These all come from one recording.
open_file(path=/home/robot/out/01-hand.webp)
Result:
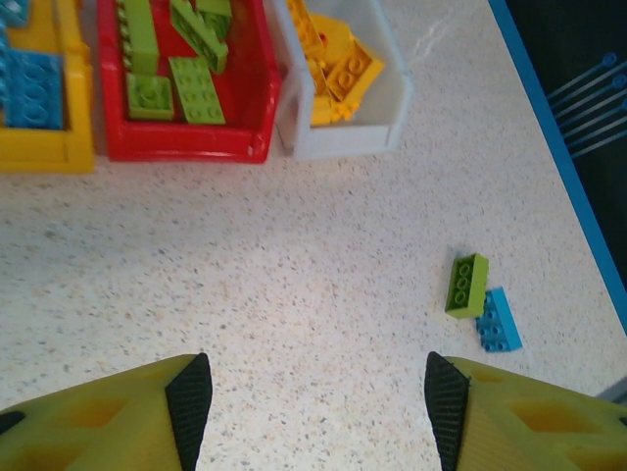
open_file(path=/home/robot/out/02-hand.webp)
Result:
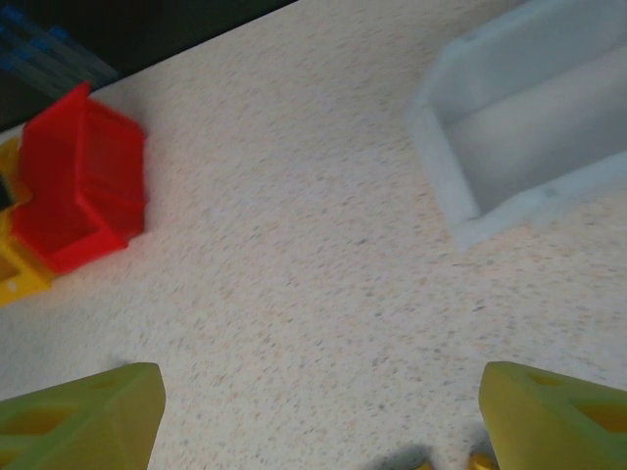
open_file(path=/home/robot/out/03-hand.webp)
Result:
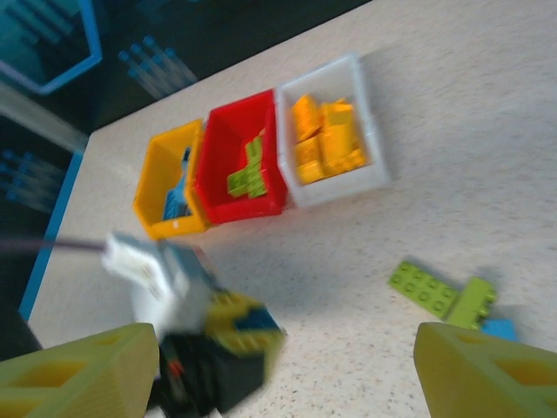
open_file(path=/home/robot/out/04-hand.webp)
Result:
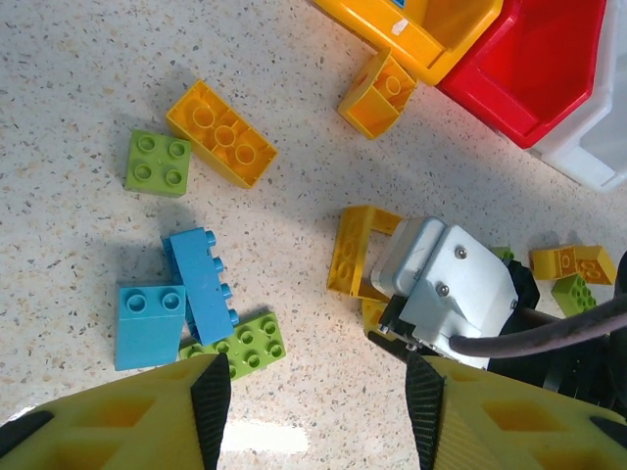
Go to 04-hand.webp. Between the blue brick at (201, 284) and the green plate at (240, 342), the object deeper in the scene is the green plate.
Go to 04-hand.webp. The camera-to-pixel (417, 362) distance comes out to 0.084 metres.
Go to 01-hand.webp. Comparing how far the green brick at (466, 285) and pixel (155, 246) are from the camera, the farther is the green brick at (466, 285).
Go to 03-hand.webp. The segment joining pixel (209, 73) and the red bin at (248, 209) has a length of 0.411 metres.
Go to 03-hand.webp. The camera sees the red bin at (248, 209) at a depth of 0.477 metres.
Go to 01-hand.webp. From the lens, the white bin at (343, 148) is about 0.356 metres away.
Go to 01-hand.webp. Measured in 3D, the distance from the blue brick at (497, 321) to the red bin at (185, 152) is 0.336 metres.
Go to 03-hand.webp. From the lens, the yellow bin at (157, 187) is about 0.587 metres away.
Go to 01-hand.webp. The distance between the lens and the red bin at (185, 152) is 0.287 metres.
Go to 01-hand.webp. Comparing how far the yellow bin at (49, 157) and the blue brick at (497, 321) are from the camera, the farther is the blue brick.
